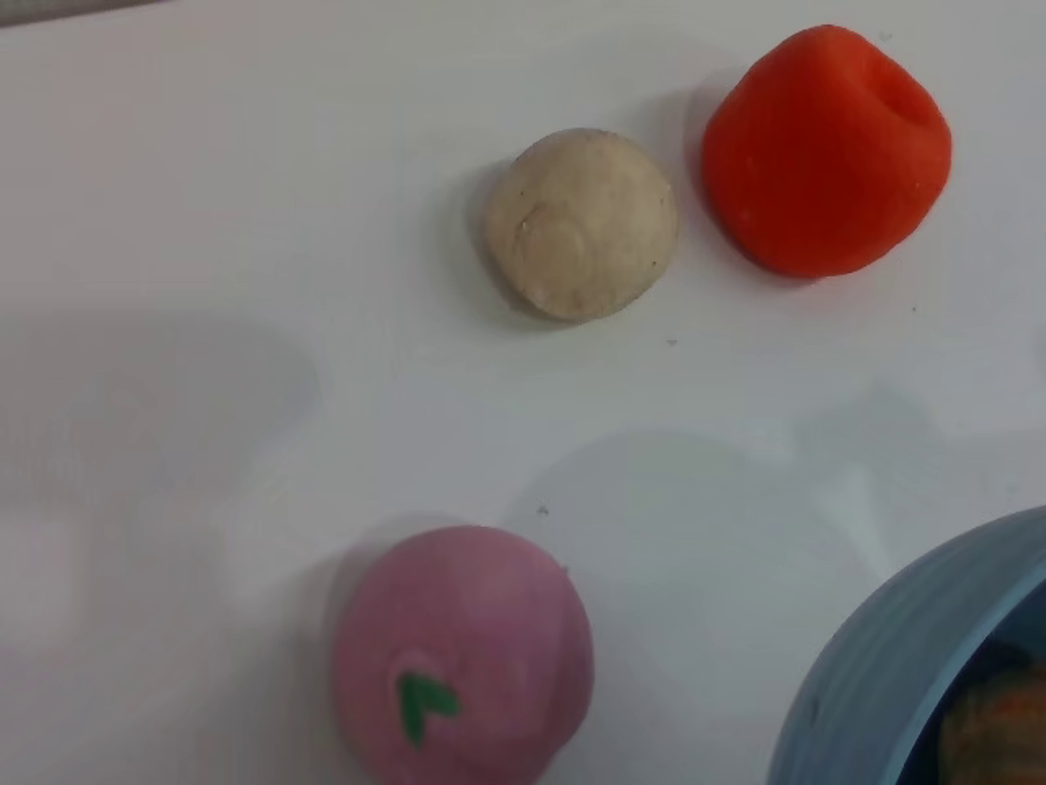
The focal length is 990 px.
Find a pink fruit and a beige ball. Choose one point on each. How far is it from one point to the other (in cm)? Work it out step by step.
Pink fruit: at (463, 659), depth ≈ 21.9 cm
Beige ball: at (579, 221), depth ≈ 28.4 cm
Difference in the image plane ≈ 11.2 cm
Depth difference = 28.4 − 21.9 = 6.5 cm
Straight-line distance = √(difference in the image plane² + depth difference²) = √(11.2² + 6.5²) = 12.9 cm
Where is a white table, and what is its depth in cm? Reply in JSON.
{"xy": [245, 195], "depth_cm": 29.8}
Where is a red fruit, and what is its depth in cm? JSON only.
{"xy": [831, 148], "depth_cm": 31.9}
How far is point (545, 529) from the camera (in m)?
0.288
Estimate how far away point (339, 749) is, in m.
0.246
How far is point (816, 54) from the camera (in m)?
0.322
